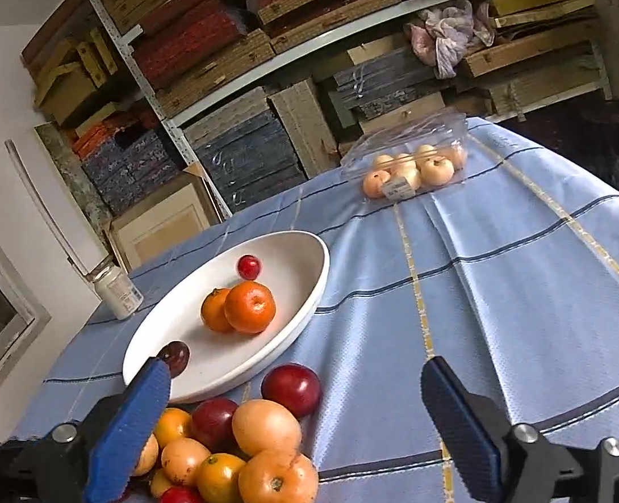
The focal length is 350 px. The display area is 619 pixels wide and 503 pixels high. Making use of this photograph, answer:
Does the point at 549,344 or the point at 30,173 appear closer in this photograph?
the point at 549,344

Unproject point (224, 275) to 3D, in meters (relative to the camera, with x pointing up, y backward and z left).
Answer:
(-0.031, -0.457, 0.113)

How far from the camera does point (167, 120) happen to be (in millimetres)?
1363

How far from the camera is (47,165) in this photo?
1358 millimetres

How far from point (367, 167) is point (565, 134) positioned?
119.7 cm

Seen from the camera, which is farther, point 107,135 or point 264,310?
point 107,135

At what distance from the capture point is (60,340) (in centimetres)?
120.7

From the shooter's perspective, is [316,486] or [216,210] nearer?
[316,486]

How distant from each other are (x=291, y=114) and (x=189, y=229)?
2.153 ft

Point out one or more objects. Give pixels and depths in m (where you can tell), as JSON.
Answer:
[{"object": "white can", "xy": [118, 287], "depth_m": 0.539}, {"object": "blue checked cloth", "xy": [527, 293], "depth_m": 0.217}, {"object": "white plate", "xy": [306, 293]}, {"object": "red plum", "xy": [293, 388], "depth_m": 0.215}, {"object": "cherry tomato", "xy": [249, 265], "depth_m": 0.398}, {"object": "dark brown fruit", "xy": [176, 356], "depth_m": 0.318}]

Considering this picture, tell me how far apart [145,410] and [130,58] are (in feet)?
5.301

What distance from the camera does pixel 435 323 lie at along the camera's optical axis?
0.797 ft

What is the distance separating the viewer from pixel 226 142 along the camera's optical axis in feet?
4.646

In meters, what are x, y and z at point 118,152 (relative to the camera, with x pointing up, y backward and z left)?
(0.512, -1.522, 0.954)

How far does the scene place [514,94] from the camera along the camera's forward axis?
1.049 metres

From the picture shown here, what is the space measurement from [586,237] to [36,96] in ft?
7.174

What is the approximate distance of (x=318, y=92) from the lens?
54.21 inches

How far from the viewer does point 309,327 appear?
308 millimetres
